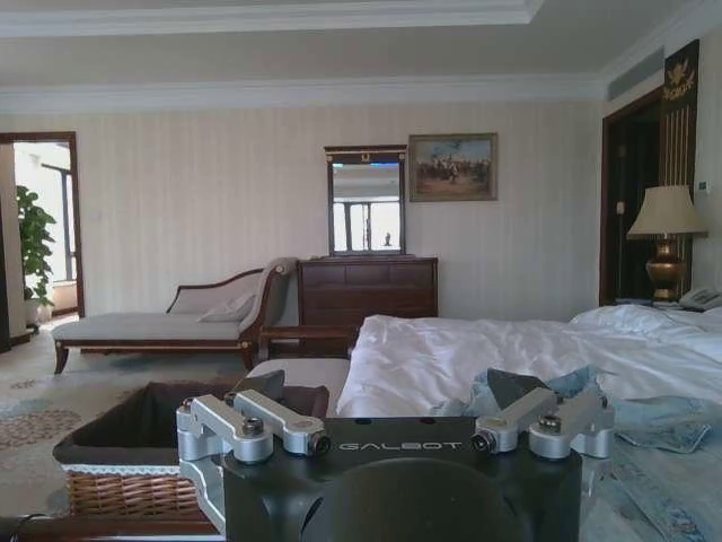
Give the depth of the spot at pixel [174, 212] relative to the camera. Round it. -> 408 centimetres.
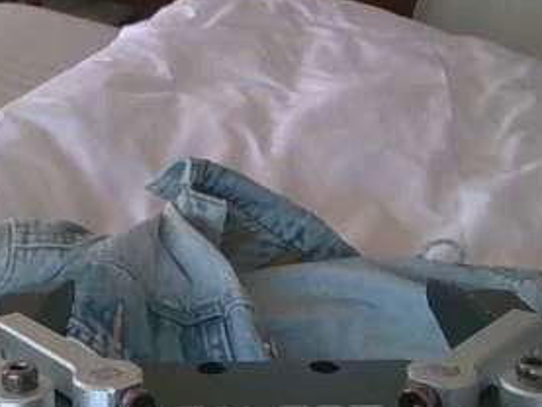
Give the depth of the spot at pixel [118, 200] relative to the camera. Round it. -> 63 centimetres.
